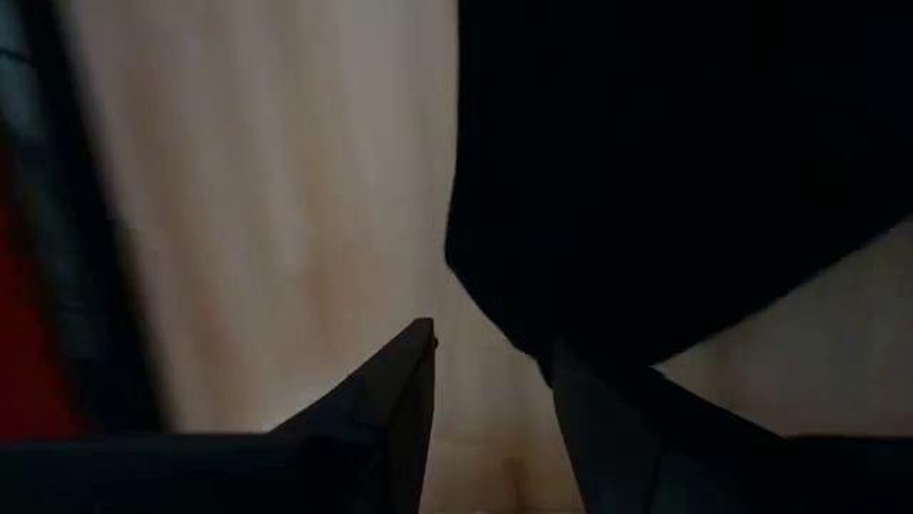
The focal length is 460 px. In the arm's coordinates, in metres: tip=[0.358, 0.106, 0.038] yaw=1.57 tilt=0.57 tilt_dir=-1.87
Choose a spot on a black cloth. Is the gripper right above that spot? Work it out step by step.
Black cloth: pixel (671, 172)
Going straight down, the gripper lands at: (557, 305)
Error right in the image ≈ 0.029 m
Error up in the image ≈ 0.039 m
Image right, in the arm's axes = (cos(yaw), sin(yaw)) = (cos(1.57), sin(1.57)) = (0.001, 1.000)
Image up, in the arm's axes = (-sin(yaw), cos(yaw)) = (-1.000, 0.001)
Move = error right × image right + error up × image up = 0.029 × (0.001, 1.000) + 0.039 × (-1.000, 0.001) = (-0.039, 0.029) m
New position = tip + move = (0.358, 0.106) + (-0.039, 0.029) = (0.319, 0.135) m
Distance to move = √((-0.039)² + 0.029²) = 0.049 m
Lined up (within 0.02 m)? 0.049 ≥ 0.02, so no
